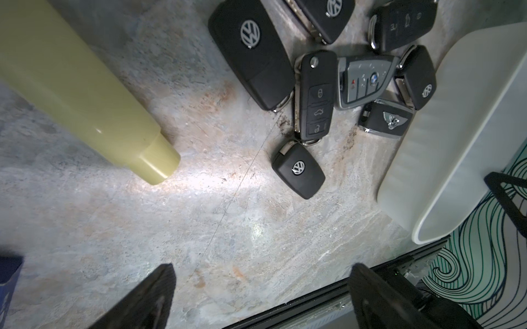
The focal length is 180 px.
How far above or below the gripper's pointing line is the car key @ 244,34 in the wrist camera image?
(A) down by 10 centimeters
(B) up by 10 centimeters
(B) up by 10 centimeters
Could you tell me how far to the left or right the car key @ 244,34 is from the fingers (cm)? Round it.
Left by 1 centimeter.
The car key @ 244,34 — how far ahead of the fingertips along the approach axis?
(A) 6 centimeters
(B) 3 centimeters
(A) 6 centimeters
